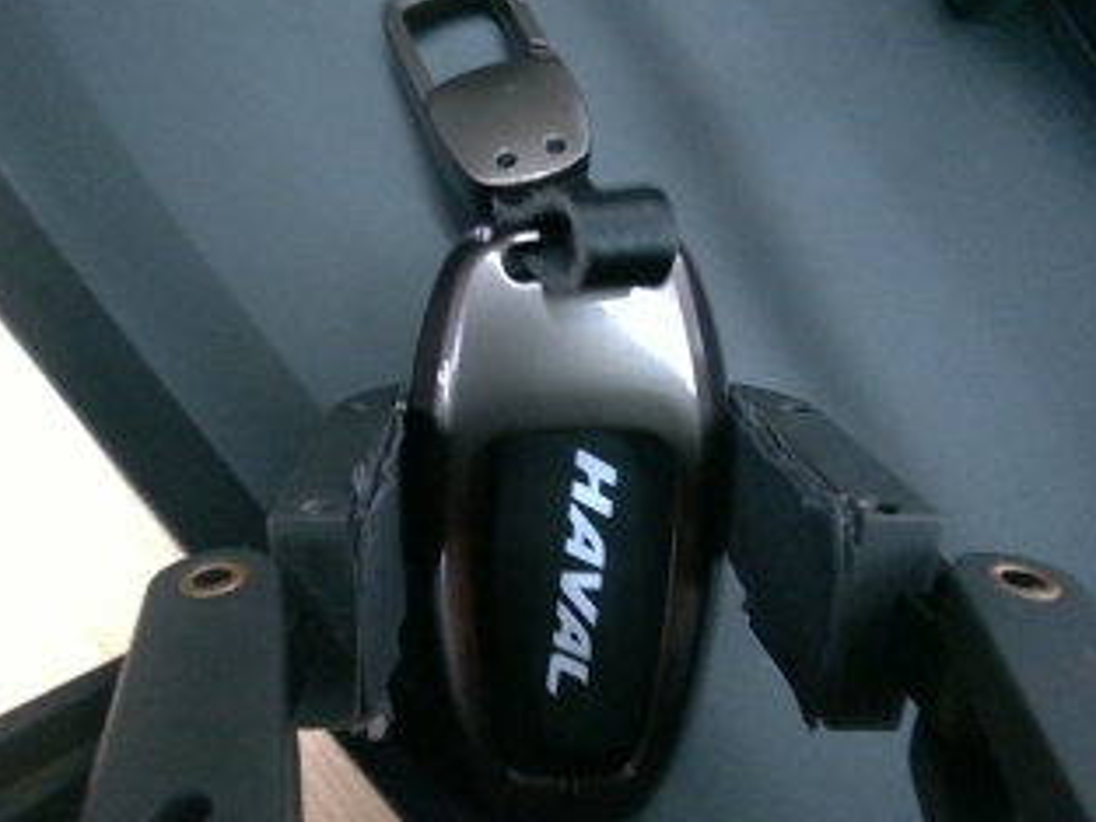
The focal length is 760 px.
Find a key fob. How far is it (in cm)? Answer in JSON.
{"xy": [562, 438], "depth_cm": 8.4}
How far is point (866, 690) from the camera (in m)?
0.07
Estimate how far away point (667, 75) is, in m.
0.12
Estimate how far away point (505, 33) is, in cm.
12.1
